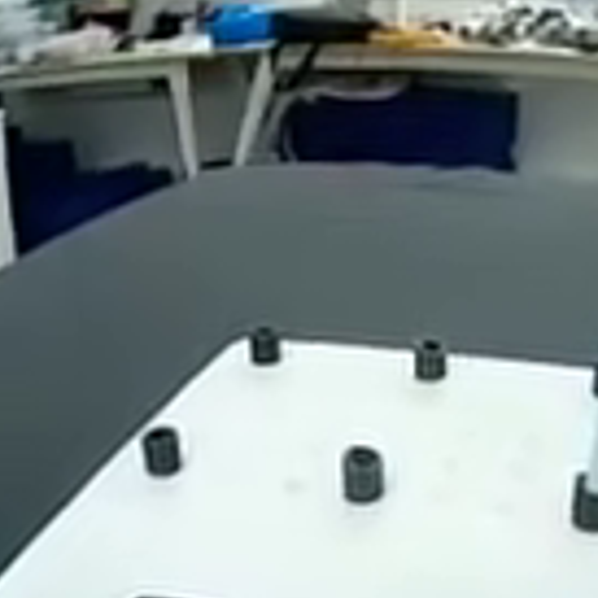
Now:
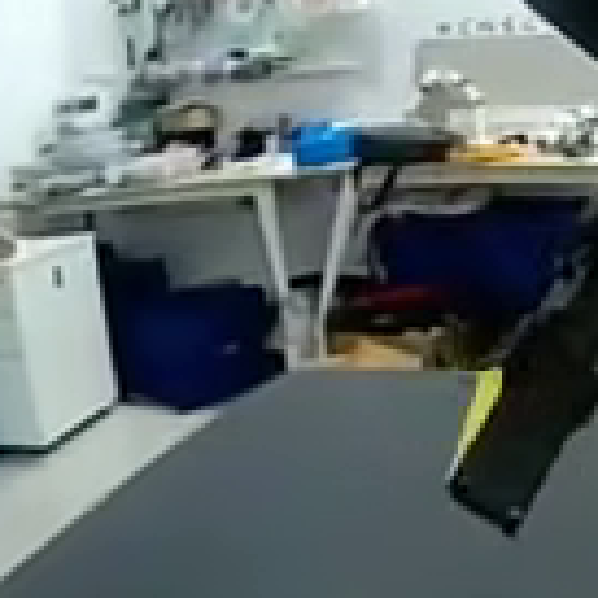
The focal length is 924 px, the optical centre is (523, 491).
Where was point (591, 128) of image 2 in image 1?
[516, 19]
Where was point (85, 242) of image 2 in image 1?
out of view
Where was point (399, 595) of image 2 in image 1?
[368, 314]
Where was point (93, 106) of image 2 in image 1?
out of view
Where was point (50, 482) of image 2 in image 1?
out of view
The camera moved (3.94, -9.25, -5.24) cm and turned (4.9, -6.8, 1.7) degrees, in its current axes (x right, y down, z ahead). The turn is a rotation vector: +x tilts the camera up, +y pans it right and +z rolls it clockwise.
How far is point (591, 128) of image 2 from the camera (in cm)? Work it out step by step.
Same point in image 1: (516, 19)
Lens distortion: too large to triangulate
Estimated depth ≈ 267.1 cm
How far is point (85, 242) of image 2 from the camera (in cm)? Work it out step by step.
Same point in image 1: out of view, so can't triangulate
Estimated depth ≈ 262.3 cm
